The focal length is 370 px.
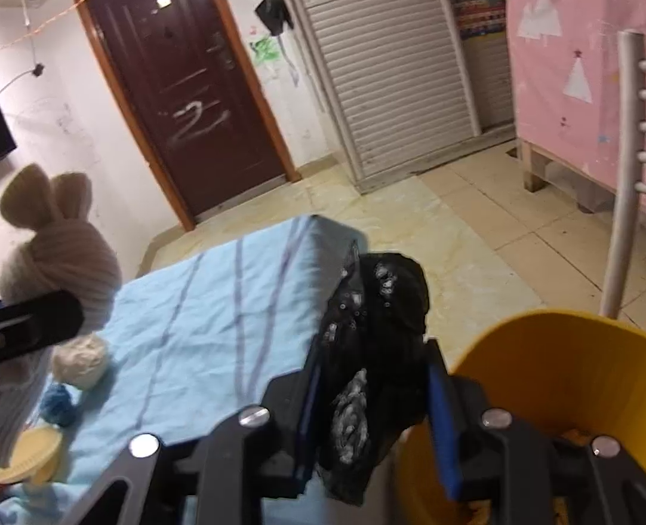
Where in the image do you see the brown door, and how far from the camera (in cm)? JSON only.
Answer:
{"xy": [182, 95], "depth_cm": 210.2}

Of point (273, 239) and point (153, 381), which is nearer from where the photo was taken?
point (153, 381)

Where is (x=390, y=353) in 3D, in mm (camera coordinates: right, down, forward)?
(19, 26, 101)

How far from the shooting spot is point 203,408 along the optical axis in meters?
0.191

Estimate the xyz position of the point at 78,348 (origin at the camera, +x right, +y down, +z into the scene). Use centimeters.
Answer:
(-19.7, 6.7, 24.0)

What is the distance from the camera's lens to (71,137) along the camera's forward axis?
5.944 ft

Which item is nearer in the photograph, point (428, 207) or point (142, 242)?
point (428, 207)

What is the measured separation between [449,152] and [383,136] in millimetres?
400

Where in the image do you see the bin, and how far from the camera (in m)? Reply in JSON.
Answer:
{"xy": [577, 364], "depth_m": 0.278}

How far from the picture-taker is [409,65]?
161.1 centimetres

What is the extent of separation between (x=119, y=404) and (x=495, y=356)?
30.7cm

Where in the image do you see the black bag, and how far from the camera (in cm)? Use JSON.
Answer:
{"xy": [377, 364], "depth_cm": 10.0}

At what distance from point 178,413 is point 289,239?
0.160 meters

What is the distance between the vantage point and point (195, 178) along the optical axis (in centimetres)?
241.2

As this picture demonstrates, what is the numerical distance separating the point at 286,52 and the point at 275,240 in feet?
6.858

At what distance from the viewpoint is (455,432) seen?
7.1 centimetres

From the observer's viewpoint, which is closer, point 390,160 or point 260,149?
point 390,160

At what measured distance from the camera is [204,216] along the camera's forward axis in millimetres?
2560

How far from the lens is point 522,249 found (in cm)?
121.5

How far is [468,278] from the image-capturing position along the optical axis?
1220 millimetres
